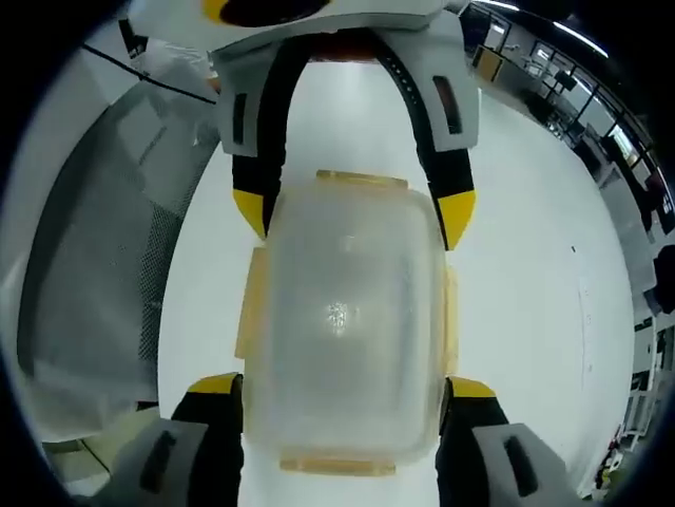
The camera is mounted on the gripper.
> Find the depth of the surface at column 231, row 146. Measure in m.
0.101 metres.
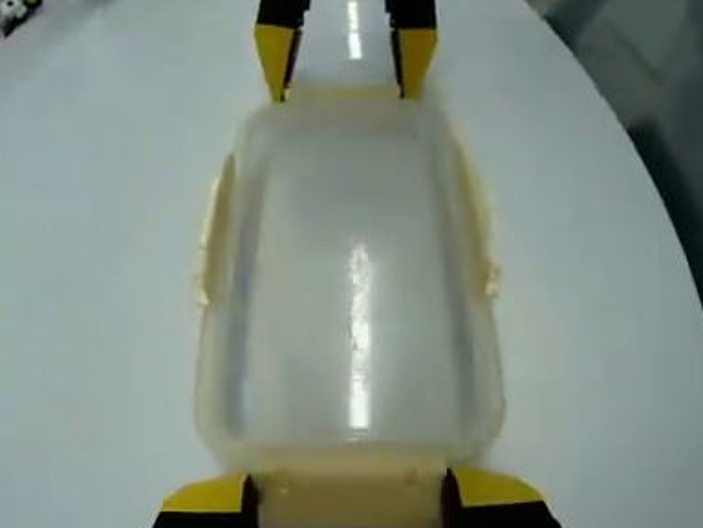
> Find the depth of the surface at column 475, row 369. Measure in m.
0.157 metres.
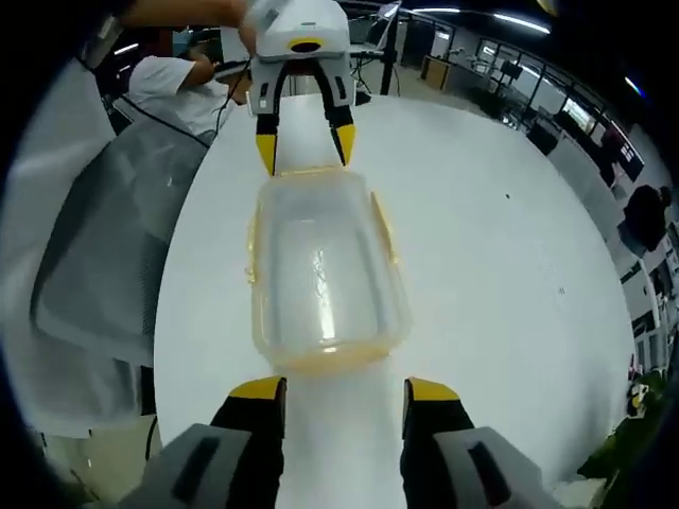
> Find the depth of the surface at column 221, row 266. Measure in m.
0.239 metres.
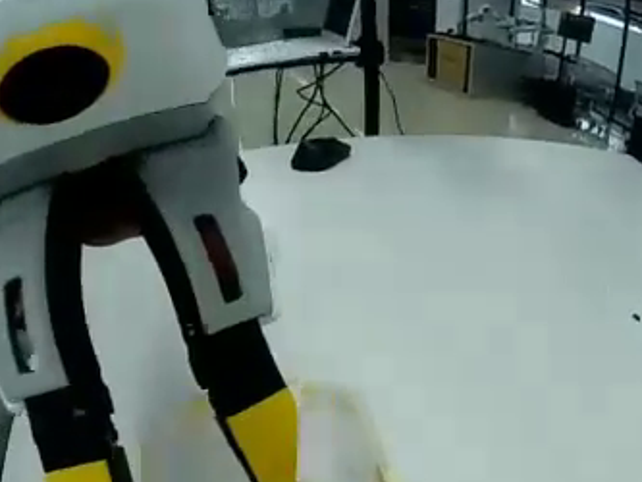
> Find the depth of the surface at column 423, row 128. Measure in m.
3.121 metres.
